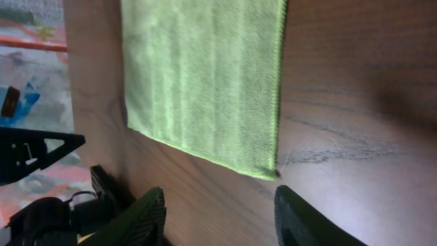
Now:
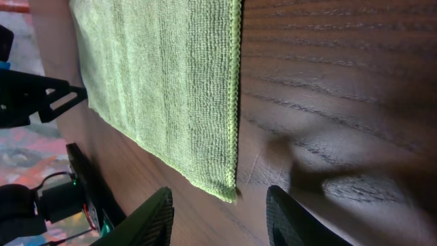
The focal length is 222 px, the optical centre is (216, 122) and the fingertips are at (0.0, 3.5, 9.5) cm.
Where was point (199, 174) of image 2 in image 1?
[247, 161]
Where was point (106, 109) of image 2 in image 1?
[150, 126]
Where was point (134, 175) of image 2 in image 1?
[171, 183]
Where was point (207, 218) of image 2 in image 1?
[247, 202]
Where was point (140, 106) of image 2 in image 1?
[189, 118]
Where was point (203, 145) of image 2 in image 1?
[251, 138]
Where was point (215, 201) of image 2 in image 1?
[255, 186]
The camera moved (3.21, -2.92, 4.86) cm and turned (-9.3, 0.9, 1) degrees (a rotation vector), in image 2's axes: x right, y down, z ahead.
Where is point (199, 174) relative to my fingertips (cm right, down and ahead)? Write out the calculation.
In image 1: (247, 161)
Lens distortion: small
Without the rotation = (247, 161) rotated by (9.3, -0.9, -1) degrees = (243, 124)
Parallax in y = 124 - 174 = -50 px
Pixels from centre = 124 - 122 = 2 px
Depth = (focal length × move down - pixels from centre × move ahead) / parallax = (222 × (-2.92) - 2 × 4.86) / (-50) = (-648.24 - 9.72) / (-50) = -657.96 / (-50) = 13.2 cm
Right of the camera = (x - centre x) × depth / focal length = (199 - 216) × 13.2 / 222 = -1.0 cm
Down from the camera = (y - centre y) × depth / focal length = (174 - 122) × 13.2 / 222 = 3.1 cm
Offset = (right, down, depth) - fingertips = (-1.0, 3.1, 13.2) - (0.0, 3.5, 9.5) = (-1.0, -0.4, 3.7) cm
If I closed now, would that point be between the fingertips? no
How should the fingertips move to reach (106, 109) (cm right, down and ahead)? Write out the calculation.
In image 1: (150, 126)
Lens distortion: small
Without the rotation = (150, 126) rotated by (9.3, -0.9, -1) degrees = (145, 91)
Parallax in x = 145 - 106 = 39 px
Pixels from centre = 145 - 216 = -71 px
Depth = (focal length × move right - pixels from centre × move ahead) / parallax = (222 × 3.21 - (-71) × 4.86) / 39 = (712.62 - (-345.06)) / 39 = 1057.68 / 39 = 27.1 cm
Right of the camera = (x - centre x) × depth / focal length = (106 - 216) × 27.1 / 222 = -13.4 cm
Down from the camera = (y - centre y) × depth / focal length = (109 - 122) × 27.1 / 222 = -1.6 cm
Offset = (right, down, depth) - fingertips = (-13.4, -1.6, 27.1) - (0.0, 3.5, 9.5) = (-13.4, -5.1, 17.6) cm
If I closed now, would that point be between the fingertips? no
